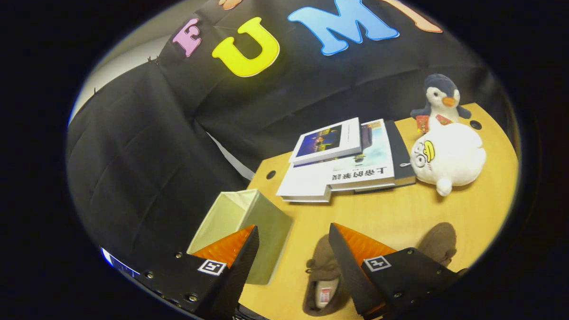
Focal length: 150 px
How far back from the lens is the spot at pixel (324, 174)? No need to be exact. 0.39 m
How far back from the lens is the spot at pixel (165, 183)? No need to be exact. 0.68 m
How far back from the lens is the spot at pixel (371, 253)? No need to be exact. 0.07 m
How far back from the lens is the spot at pixel (373, 167)? No need to be exact. 0.30 m
How far back from the lens is the spot at pixel (298, 107)? No need to be exact. 0.61 m
How far back from the lens is the spot at pixel (291, 245)? No need to be exact. 0.34 m
What's the range from the camera to the spot at pixel (329, 108)? No need to be exact. 0.57 m
